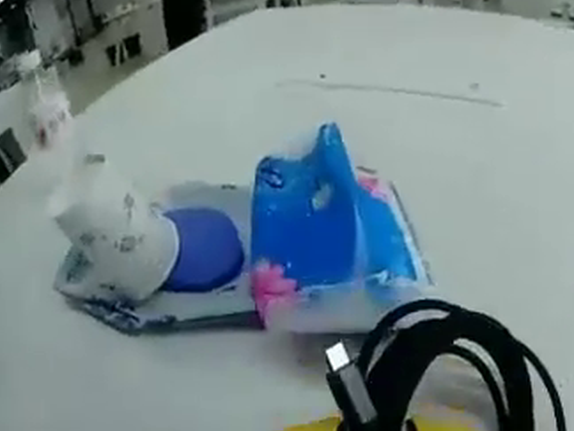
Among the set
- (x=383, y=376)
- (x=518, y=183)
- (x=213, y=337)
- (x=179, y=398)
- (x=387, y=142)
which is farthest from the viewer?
(x=387, y=142)

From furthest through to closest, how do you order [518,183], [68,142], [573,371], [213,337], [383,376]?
[68,142] > [518,183] > [213,337] > [573,371] > [383,376]

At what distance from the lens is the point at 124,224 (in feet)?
0.72

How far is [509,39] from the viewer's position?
1.831 feet

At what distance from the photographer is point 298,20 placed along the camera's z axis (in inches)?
32.32

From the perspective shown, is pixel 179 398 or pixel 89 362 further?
pixel 89 362

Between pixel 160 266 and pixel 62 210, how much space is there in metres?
0.08

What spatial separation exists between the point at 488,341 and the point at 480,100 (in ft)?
1.12

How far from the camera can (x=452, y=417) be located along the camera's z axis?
0.15 meters

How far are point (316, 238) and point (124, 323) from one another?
0.478 feet

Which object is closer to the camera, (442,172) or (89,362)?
(89,362)

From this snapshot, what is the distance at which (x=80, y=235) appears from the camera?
0.676ft

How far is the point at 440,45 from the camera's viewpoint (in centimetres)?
54.5

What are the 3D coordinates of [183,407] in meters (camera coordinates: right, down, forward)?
(-0.063, 0.102, 0.184)

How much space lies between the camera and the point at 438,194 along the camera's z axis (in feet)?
0.88

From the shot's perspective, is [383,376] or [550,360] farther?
[550,360]

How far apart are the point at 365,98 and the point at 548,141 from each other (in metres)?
0.21

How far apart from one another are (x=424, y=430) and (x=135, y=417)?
17.2 centimetres

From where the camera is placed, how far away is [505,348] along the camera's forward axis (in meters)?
0.12

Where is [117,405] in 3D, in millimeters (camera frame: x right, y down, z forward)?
(-110, 108, 192)

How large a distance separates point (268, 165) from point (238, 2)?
2.86m

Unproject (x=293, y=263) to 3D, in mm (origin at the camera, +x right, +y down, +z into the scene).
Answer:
(3, 24, 187)

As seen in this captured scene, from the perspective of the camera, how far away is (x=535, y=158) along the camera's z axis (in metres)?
0.28
